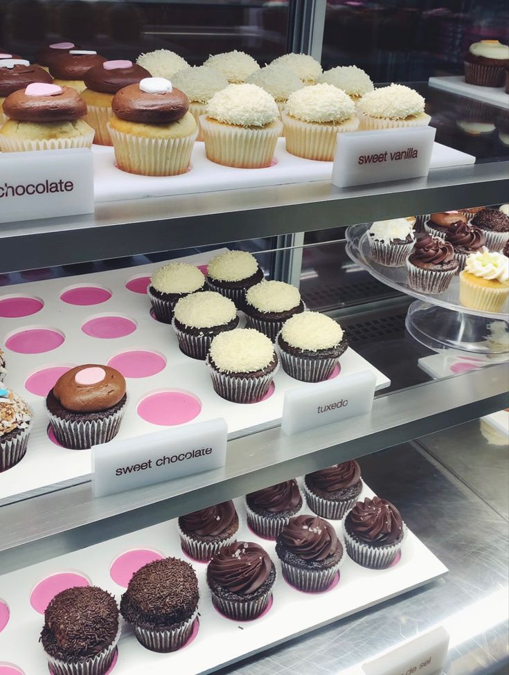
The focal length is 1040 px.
<question>ok so the white price card at pixel <158, 456> and the chocolate frosting swirl at pixel <240, 567>, which one is further away from the camera in this shot
[1] the white price card [2] the chocolate frosting swirl</question>
<answer>[2]</answer>
<question>Tell me which of the cupcake at pixel <152, 129> and the chocolate frosted cupcake at pixel <162, 604> sits nearer to the lens.
[1] the chocolate frosted cupcake [2] the cupcake</question>
<answer>[2]</answer>
<question>The vanilla cupcake at pixel <241, 127> and the chocolate frosted cupcake at pixel <162, 604>: distance?
[1] 12 inches [2] 18 inches</question>
<answer>[2]</answer>
<question>What's the camera's distance to the vanilla cupcake at pixel <241, 127>?
[1] 34 inches [2] 18 inches</question>
<answer>[1]</answer>
<question>How far off is point <489, 484> from whoever took this picture?
[1] 520 inches [2] 112 inches [3] 52 inches [4] 242 inches</question>
<answer>[3]</answer>
